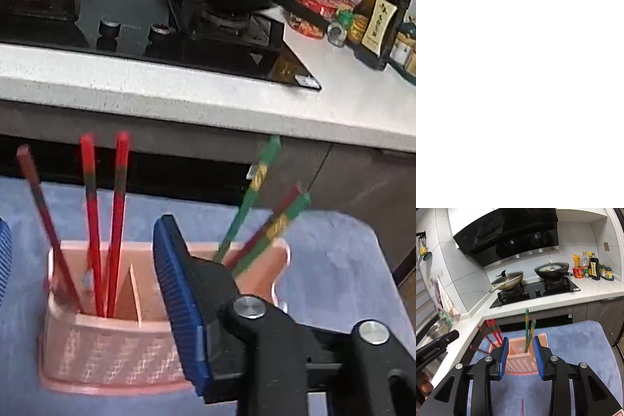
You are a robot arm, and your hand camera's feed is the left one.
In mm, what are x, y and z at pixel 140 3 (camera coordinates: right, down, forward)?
(-140, -464, 893)

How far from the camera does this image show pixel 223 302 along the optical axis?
0.092 meters

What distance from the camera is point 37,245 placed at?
439mm

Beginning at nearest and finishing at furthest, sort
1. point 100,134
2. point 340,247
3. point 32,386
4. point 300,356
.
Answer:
point 300,356
point 32,386
point 340,247
point 100,134

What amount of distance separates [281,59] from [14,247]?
2.167 feet

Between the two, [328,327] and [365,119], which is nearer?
[328,327]

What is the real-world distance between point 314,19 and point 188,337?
2.141ft

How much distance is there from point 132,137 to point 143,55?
0.149m

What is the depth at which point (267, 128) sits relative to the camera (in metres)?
0.718

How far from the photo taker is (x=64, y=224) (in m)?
0.472

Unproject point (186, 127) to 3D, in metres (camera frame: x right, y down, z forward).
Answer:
(-0.035, -0.130, 0.693)

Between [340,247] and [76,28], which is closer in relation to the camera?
[340,247]

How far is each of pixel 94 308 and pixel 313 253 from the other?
13.44 inches

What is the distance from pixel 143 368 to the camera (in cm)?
32.8

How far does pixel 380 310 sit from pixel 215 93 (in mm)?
423

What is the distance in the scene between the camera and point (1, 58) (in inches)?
22.54

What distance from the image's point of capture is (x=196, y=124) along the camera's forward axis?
2.264ft

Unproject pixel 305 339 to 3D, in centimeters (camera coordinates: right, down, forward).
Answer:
(2.2, 2.8, 8.8)

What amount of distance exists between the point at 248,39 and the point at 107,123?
39.2cm

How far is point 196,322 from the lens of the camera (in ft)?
0.283

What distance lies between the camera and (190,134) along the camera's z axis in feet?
2.314

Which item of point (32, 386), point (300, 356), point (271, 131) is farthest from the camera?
point (271, 131)
